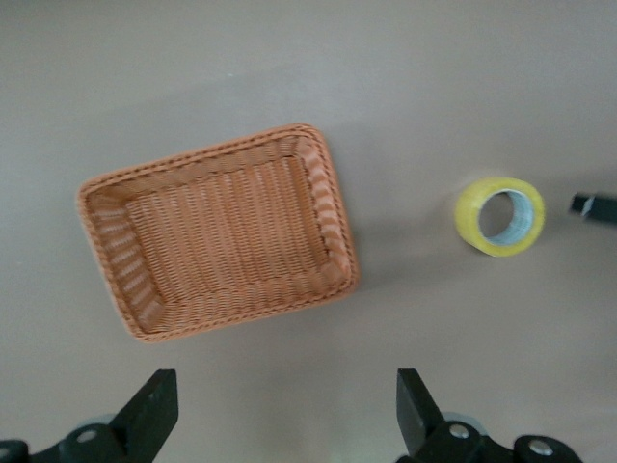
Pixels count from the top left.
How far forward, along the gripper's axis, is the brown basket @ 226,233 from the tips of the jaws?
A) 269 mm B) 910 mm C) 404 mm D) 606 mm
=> C) 404 mm
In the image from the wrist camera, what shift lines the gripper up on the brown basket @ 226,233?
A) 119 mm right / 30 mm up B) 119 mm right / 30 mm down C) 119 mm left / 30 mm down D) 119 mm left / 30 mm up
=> D) 119 mm left / 30 mm up
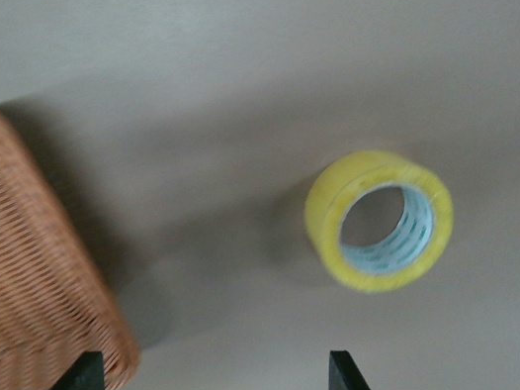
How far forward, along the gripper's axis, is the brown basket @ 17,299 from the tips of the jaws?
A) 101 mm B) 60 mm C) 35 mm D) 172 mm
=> D) 172 mm
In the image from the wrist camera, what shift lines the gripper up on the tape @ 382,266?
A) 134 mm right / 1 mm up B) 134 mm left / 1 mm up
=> A) 134 mm right / 1 mm up
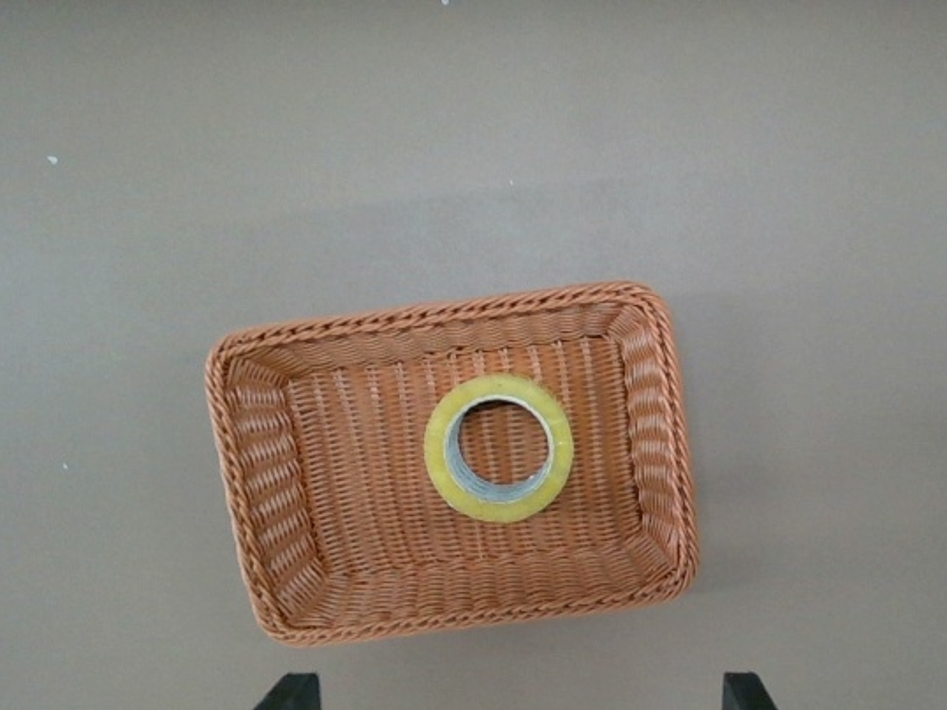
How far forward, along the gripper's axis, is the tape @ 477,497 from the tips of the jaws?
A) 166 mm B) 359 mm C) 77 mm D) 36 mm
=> B) 359 mm
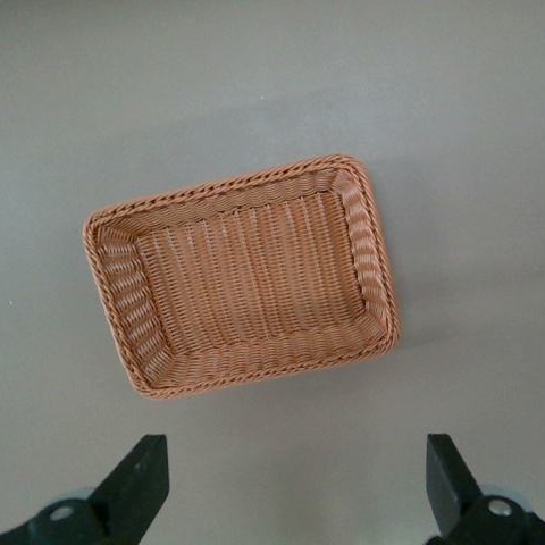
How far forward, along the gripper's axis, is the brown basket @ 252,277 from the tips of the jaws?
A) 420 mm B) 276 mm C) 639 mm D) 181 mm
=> A) 420 mm
